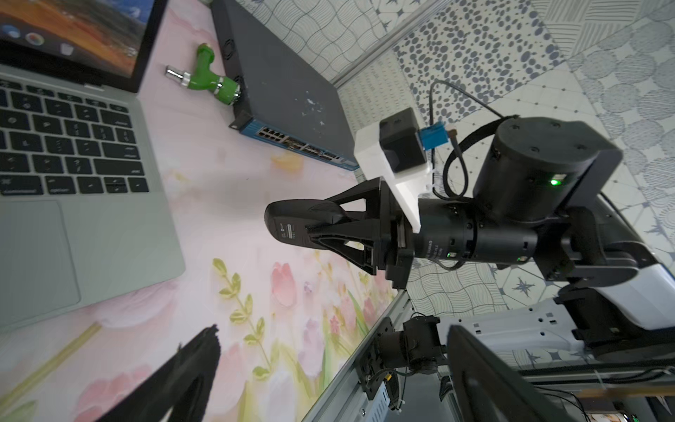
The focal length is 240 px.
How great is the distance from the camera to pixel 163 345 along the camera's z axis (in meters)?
0.234

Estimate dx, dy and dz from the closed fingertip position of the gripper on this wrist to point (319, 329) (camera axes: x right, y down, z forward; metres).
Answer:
(-0.024, 0.154, 0.322)

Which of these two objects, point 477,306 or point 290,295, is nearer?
point 290,295

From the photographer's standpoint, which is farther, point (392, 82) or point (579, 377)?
point (392, 82)

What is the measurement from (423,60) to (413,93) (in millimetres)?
99

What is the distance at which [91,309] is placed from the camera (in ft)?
0.666

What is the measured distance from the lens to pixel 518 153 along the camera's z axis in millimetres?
161

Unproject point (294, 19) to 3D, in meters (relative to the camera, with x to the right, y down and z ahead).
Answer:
(-0.103, -0.456, 0.621)

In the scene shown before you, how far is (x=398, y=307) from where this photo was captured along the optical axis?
2.356ft

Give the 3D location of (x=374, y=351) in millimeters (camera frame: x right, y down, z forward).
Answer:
(88, 290, 502)

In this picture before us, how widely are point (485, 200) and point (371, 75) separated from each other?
2.615ft

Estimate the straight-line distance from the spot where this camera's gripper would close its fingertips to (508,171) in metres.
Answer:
0.164

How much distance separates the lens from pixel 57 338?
0.183 meters

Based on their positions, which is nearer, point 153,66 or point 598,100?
point 153,66

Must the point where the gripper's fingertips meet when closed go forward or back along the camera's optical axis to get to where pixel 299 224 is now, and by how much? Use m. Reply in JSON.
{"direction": "forward", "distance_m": 0.148}

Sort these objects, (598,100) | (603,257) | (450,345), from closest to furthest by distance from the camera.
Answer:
(450,345) < (603,257) < (598,100)

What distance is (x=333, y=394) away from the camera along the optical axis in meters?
0.390

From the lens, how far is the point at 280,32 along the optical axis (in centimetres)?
63.8

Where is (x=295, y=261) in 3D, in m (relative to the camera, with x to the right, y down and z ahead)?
(-0.069, 0.095, 0.428)

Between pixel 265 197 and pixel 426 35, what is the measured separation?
2.423 feet

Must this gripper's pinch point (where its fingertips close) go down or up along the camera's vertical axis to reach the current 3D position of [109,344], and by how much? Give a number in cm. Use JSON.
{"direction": "down", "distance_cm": 6.2}

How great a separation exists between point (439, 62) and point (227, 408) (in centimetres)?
91.8

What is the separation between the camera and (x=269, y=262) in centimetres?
37.8

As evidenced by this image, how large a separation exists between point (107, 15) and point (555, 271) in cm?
46.8

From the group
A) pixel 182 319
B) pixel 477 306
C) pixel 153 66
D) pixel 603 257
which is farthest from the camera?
pixel 477 306

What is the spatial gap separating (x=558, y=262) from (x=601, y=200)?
0.221 ft

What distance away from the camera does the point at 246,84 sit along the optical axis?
16.59 inches
